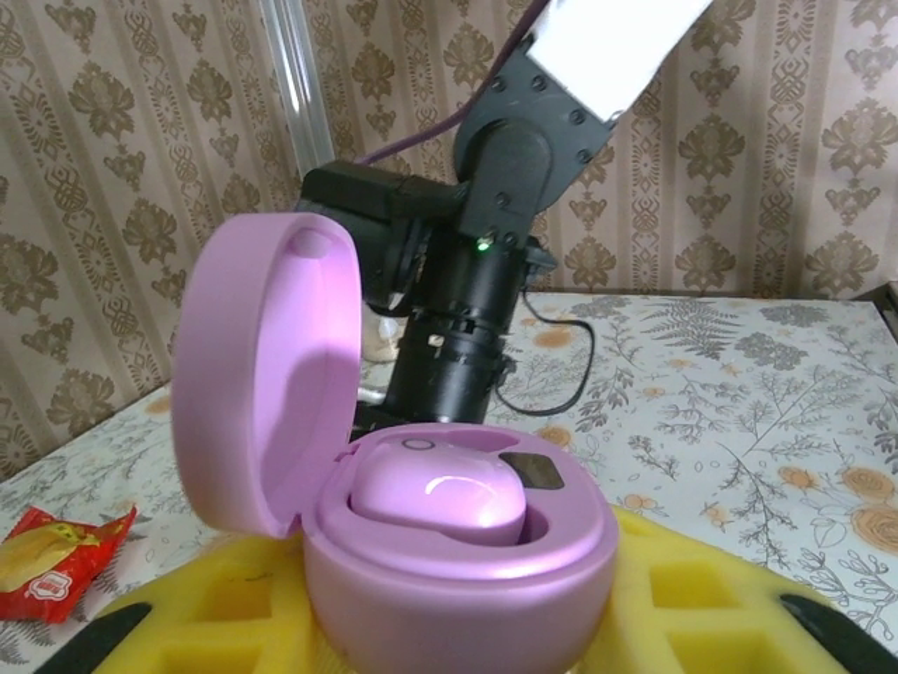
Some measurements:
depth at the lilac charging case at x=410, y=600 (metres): 0.05
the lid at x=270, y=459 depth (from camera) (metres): 0.08
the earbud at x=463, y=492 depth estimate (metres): 0.06
